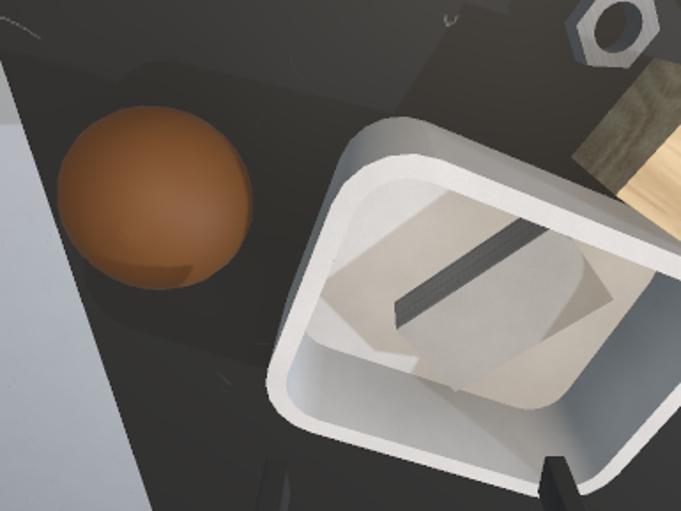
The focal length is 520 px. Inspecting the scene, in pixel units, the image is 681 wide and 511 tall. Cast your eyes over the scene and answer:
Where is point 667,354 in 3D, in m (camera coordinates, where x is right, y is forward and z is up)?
(0.138, 0.211, -0.042)

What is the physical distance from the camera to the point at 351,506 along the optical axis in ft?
1.056

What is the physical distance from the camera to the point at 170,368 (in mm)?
279

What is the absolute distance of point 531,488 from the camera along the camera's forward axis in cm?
23.1

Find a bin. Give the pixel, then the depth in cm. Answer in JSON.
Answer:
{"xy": [536, 395], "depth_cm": 27.1}

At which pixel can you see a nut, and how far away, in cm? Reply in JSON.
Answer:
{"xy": [632, 32], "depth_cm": 18.7}

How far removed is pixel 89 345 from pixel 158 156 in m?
1.150

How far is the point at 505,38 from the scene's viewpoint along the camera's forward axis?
198 mm

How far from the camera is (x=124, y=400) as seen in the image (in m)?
0.290

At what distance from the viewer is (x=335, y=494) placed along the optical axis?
317 millimetres

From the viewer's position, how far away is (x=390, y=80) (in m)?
0.207

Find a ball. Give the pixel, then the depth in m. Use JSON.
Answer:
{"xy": [154, 197], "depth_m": 0.167}

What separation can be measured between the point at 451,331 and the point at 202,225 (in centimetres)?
11.6

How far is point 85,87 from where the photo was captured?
0.709 feet

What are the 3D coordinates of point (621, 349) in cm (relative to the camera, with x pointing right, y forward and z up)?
(13.4, 24.0, -4.5)

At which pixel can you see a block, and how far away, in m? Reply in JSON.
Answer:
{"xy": [499, 301], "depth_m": 0.220}
